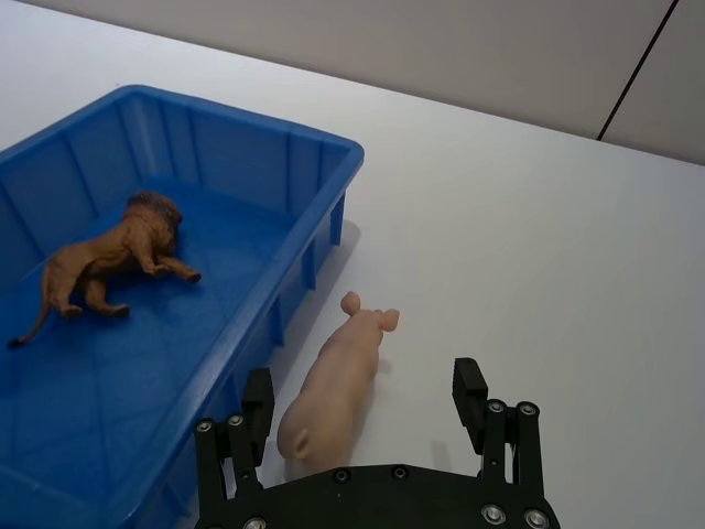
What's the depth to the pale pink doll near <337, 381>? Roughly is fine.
19 centimetres
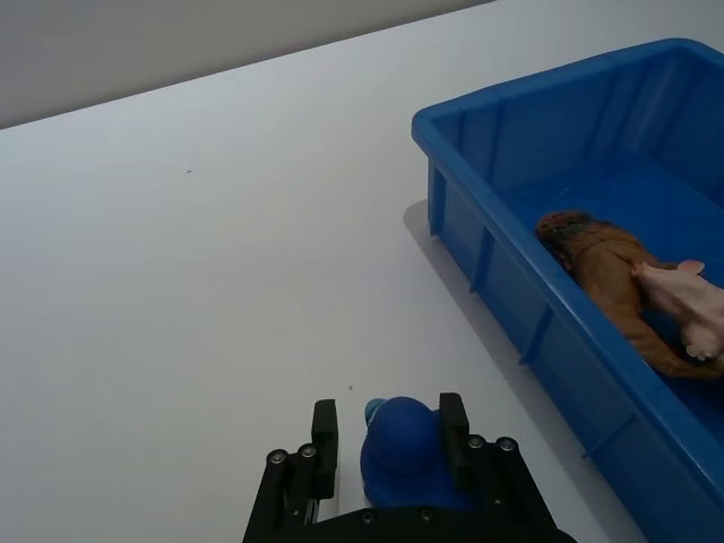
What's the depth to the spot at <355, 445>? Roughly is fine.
19 centimetres
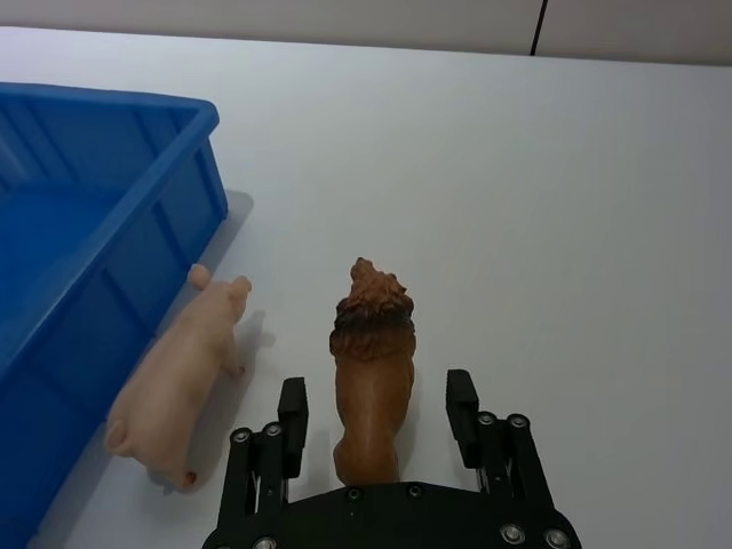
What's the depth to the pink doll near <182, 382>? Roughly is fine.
17 centimetres
